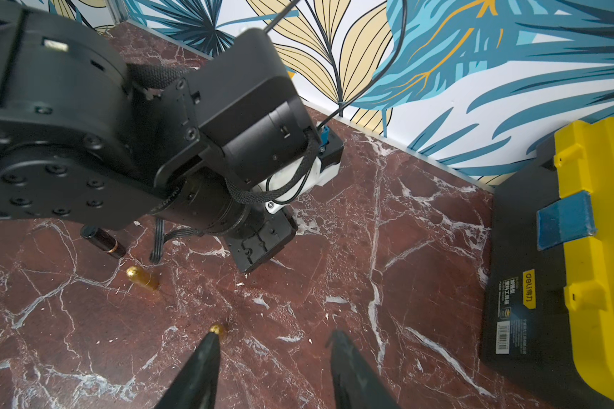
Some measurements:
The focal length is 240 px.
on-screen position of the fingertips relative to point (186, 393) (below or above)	Above.
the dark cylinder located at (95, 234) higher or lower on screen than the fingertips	Higher.
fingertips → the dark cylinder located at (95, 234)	12 in.
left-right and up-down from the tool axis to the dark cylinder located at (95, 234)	Left: 9 in, then down: 3 in.
